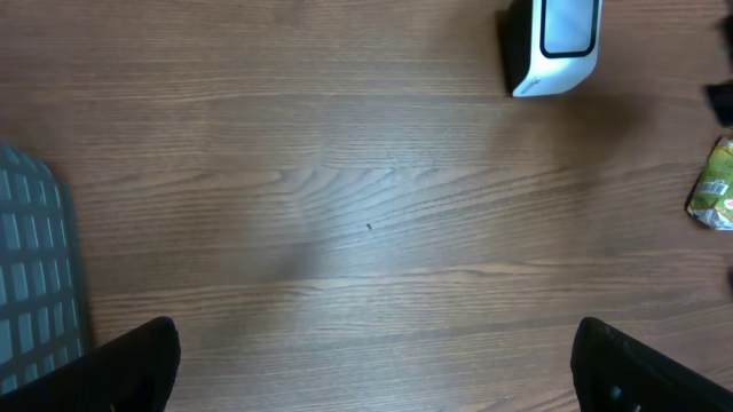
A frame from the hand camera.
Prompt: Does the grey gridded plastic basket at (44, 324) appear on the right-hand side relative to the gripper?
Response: Nope

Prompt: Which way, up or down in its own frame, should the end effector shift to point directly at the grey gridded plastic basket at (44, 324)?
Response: Down

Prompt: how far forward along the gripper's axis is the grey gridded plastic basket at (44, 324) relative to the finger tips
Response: Roughly 143mm

